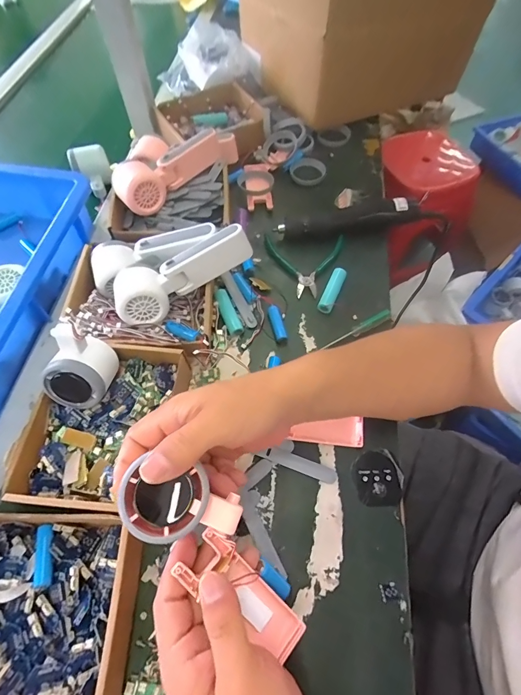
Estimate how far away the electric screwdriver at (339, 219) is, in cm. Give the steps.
Edge pixels: (272, 229), (419, 207)
Actual size parallel to the image plane ≈ 21.7 cm
Size in pixels = √((419 − 272)² + (229 − 207)²) = 149 px
Focal length ≈ 350 px
Distance from the camera = focal length × actual size / size in pixels = 350 × 21.7 / 149 = 51.0 cm
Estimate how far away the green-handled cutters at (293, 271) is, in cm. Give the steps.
Edge pixels: (263, 241), (343, 241)
Actual size parallel to the image plane ≈ 11.2 cm
Size in pixels = 343 − 263 = 80 px
Distance from the camera = focal length × actual size / size in pixels = 350 × 11.2 / 80 = 49.0 cm
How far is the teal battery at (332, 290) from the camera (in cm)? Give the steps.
Edge pixels: (342, 268), (322, 313)
Actual size parallel to the image plane ≈ 6.7 cm
Size in pixels = √((342 − 322)² + (313 − 268)²) = 49 px
Distance from the camera = focal length × actual size / size in pixels = 350 × 6.7 / 49 = 47.9 cm
